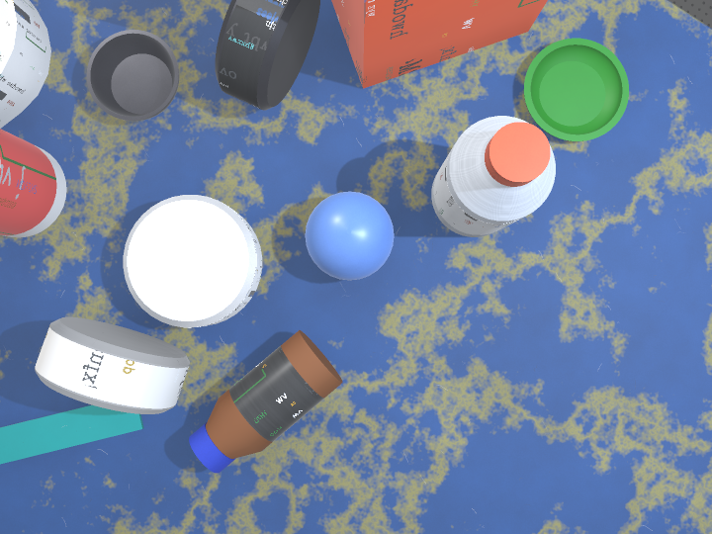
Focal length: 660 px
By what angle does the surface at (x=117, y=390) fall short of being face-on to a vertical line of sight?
25 degrees
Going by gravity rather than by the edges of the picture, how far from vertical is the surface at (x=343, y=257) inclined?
55 degrees
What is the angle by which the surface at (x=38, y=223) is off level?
90 degrees
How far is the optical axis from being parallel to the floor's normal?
3 degrees
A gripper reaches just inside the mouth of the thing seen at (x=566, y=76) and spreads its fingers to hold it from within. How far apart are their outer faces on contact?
6.2 cm
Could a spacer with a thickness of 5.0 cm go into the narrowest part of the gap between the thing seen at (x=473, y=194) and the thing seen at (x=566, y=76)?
nope
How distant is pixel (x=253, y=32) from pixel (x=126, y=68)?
12.8 cm
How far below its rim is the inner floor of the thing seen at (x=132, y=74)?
1.8 cm
